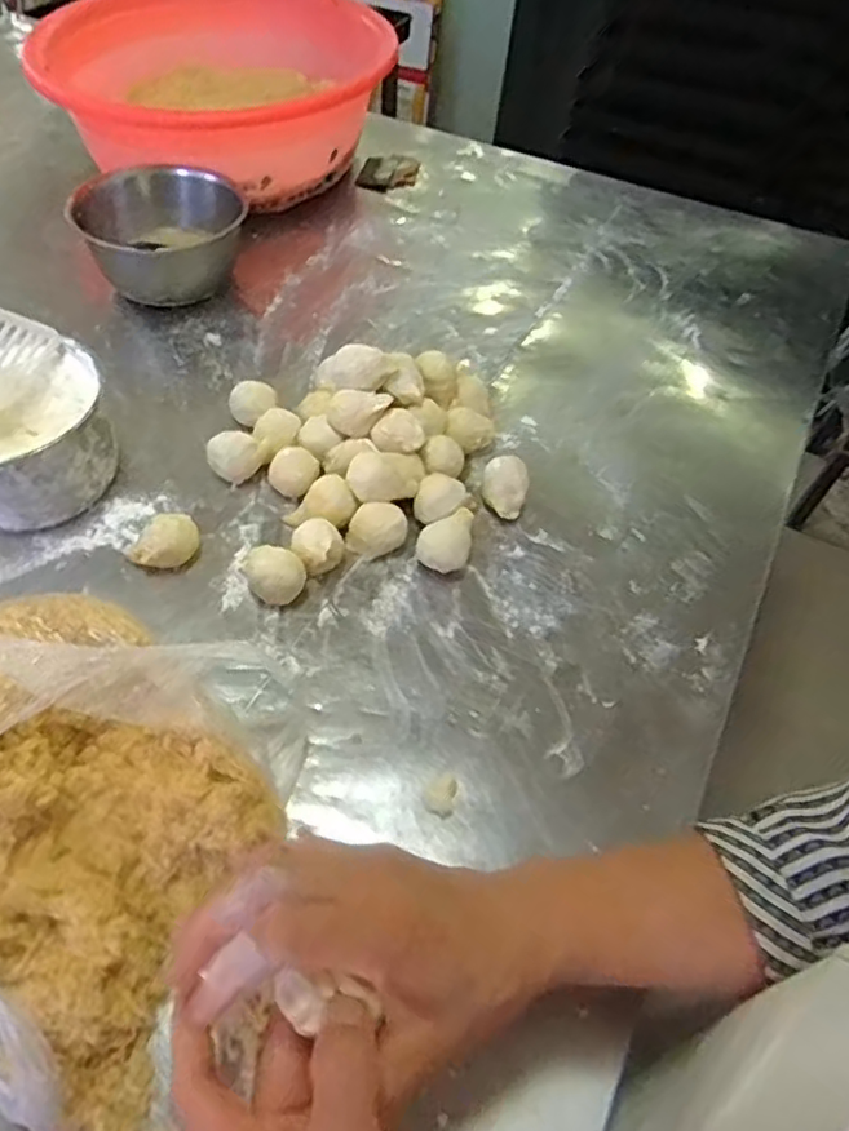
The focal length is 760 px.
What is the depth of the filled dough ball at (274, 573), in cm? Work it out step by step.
Opposite edges: (243, 574), (307, 574)
Real size: about 4.8 cm
Size in pixels = 307 - 243 = 64 px
Depth = focal length * real size / size in pixels = 760 * 4.8 / 64 = 57.0 cm
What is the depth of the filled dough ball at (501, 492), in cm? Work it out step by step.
Opposite edges: (504, 454), (504, 521)
Real size: about 5.5 cm
Size in pixels = 521 - 454 = 67 px
Depth = focal length * real size / size in pixels = 760 * 5.5 / 67 = 62.4 cm
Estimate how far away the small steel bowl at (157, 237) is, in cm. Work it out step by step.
Opposite edges: (65, 213), (248, 213)
Real size: about 19.2 cm
Size in pixels = 248 - 65 = 183 px
Depth = focal length * real size / size in pixels = 760 * 19.2 / 183 = 79.7 cm
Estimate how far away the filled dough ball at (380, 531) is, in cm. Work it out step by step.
Opposite edges: (345, 533), (408, 533)
Real size: about 5.0 cm
Size in pixels = 408 - 345 = 63 px
Depth = focal length * real size / size in pixels = 760 * 5.0 / 63 = 60.3 cm
